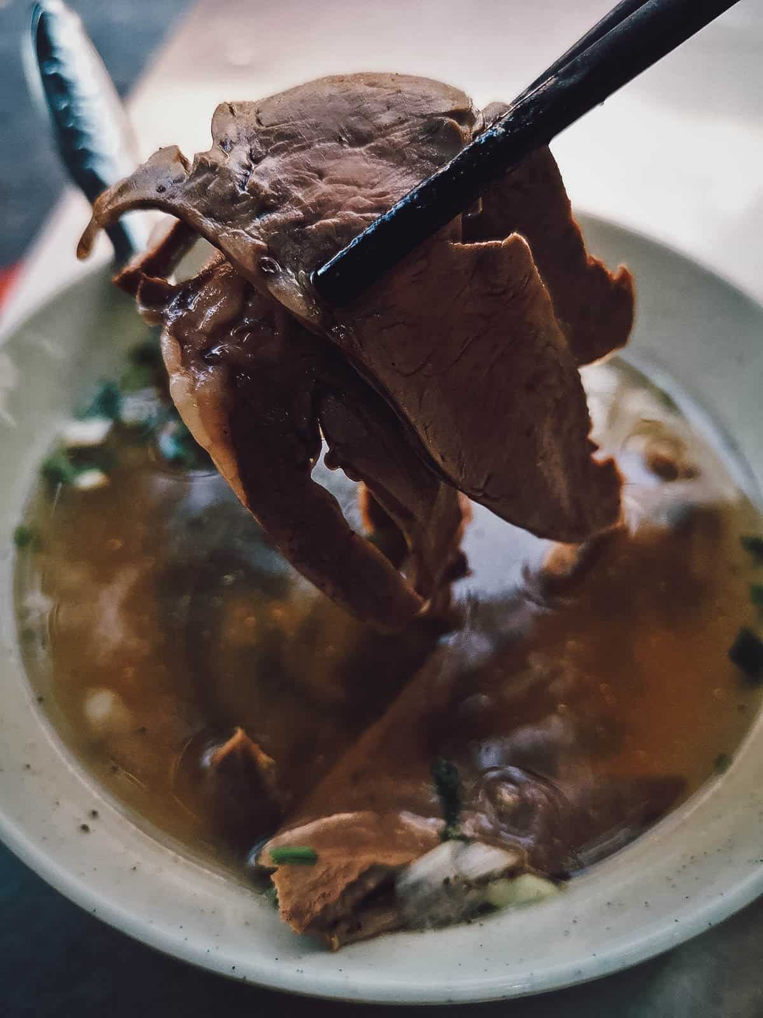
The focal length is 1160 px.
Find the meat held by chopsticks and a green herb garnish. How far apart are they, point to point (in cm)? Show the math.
Meat held by chopsticks: at (398, 339), depth ≈ 16.8 cm
Green herb garnish: at (447, 796), depth ≈ 19.9 cm
Gap in the image plane ≈ 7.4 cm
Depth gap = 19.9 - 16.8 = 3.1 cm
Total distance = √(gap in the image plane² + depth gap²) = √(7.4² + 3.1²) = 8.0 cm
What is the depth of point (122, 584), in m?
0.233
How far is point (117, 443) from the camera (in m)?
0.255
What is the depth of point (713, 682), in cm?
21.4
